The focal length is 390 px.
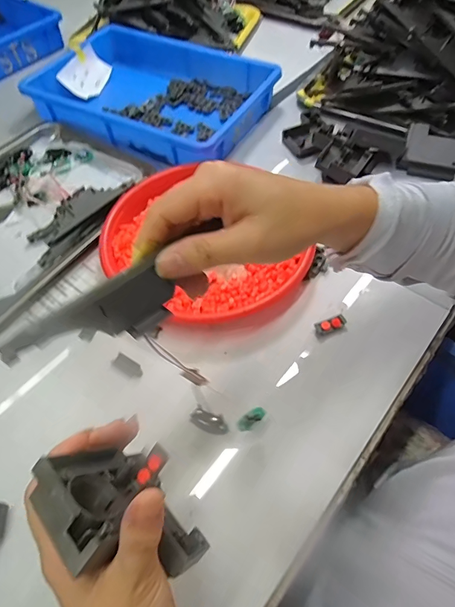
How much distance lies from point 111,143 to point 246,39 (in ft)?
1.53

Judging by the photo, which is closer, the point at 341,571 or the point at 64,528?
the point at 64,528

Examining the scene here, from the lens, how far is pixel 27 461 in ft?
1.19

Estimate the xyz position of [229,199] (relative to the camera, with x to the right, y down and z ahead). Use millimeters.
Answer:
(1, -55, 203)

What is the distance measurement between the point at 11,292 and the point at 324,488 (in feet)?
1.34

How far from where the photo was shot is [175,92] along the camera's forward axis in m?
0.69

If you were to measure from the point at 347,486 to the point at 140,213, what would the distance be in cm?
40.3

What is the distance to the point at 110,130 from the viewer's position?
59.2 centimetres

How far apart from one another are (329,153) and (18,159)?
18.11 inches

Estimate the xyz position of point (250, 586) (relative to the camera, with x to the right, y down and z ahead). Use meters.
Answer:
(0.018, 0.222, 0.304)

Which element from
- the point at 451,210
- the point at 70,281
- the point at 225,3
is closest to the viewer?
the point at 451,210

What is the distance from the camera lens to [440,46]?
0.53 m

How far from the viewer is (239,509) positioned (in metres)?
0.34

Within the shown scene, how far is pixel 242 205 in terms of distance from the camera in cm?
20.5

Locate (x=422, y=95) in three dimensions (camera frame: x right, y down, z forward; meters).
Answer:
(0.294, -0.313, 0.582)

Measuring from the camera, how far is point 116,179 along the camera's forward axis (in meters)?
0.58

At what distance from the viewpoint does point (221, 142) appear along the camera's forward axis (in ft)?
1.77

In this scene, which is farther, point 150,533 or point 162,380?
point 162,380

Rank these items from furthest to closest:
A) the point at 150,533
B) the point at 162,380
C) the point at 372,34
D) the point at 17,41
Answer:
1. the point at 17,41
2. the point at 372,34
3. the point at 162,380
4. the point at 150,533

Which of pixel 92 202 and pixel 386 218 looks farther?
pixel 92 202

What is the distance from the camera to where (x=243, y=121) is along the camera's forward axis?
0.58 m

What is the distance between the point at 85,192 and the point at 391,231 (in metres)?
0.39

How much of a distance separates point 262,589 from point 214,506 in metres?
0.07
